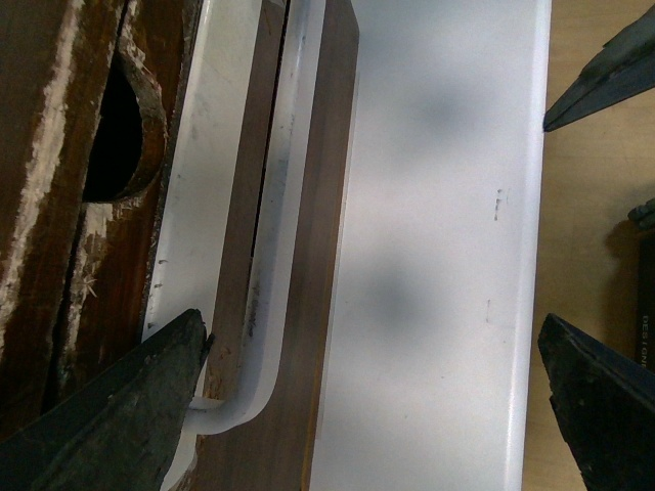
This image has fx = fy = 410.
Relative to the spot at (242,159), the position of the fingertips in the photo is lower.
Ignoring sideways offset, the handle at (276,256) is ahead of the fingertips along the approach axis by 1.7cm.
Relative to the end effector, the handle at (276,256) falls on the left.
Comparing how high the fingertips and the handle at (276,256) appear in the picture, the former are lower.
